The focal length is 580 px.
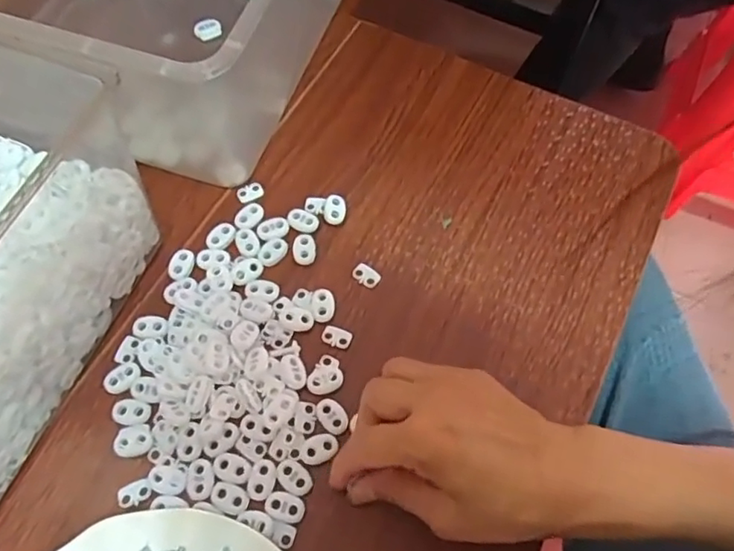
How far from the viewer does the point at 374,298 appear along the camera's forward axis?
1.289ft

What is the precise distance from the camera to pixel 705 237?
1001 millimetres

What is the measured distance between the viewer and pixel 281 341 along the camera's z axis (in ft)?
1.238

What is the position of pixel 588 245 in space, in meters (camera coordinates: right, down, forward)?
(0.157, -0.021, 0.415)

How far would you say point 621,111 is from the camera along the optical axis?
1113mm

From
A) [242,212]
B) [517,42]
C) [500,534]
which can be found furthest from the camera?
[517,42]

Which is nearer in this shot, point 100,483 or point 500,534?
point 500,534

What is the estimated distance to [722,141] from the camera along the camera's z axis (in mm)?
878

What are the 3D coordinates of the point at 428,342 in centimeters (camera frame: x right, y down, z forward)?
(4.0, 4.4, 38.2)

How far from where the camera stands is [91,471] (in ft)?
1.177

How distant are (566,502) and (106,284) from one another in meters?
0.286

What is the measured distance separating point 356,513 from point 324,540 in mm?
23

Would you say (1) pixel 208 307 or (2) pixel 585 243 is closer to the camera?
(1) pixel 208 307

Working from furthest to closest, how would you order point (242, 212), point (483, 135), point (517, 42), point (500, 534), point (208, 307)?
point (517, 42) > point (483, 135) > point (242, 212) > point (208, 307) > point (500, 534)

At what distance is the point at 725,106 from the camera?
0.864 m

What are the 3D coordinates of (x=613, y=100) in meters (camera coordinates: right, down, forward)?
(0.466, -0.331, 1.103)

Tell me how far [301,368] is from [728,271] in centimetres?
86.3

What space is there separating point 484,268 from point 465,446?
160mm

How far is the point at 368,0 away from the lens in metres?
0.645

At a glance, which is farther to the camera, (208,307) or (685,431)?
(685,431)

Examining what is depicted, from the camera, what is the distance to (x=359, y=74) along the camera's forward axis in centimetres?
48.0

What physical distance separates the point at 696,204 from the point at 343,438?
923 millimetres

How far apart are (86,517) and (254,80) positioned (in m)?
0.328
